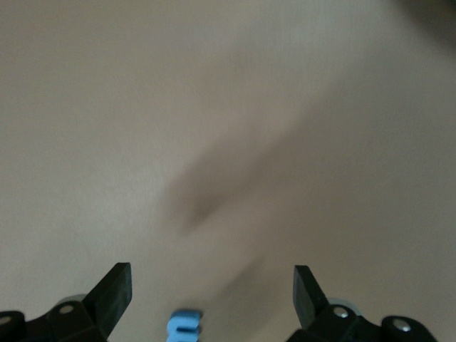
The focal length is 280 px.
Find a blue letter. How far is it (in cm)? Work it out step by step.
Position in the image: (184, 324)
Edges: (167, 325), (199, 325)
Apparent size = 199 − 167 = 32 px
True size ≈ 2.5 cm
Depth = focal length × true size / apparent size = 280 × 2.5 / 32 = 21.9 cm
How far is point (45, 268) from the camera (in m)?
0.215
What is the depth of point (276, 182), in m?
0.204
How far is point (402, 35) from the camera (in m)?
0.188
